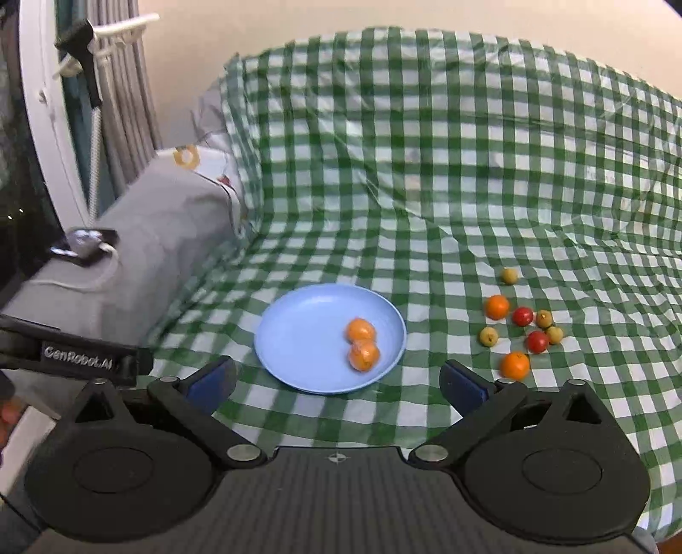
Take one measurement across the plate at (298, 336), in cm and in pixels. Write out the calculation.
Real size ≈ 19.8 cm
Edges: (253, 339), (406, 339)
Apparent size = 406 - 253 = 153 px
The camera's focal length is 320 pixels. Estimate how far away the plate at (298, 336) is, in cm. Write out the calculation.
Depth = focal length × real size / apparent size = 320 × 19.8 / 153 = 41.4 cm
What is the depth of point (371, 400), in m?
0.350
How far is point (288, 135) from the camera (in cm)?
63.5
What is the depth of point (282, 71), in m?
0.585
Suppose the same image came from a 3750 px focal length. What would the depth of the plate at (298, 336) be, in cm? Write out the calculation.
Depth = focal length × real size / apparent size = 3750 × 19.8 / 153 = 485.3 cm
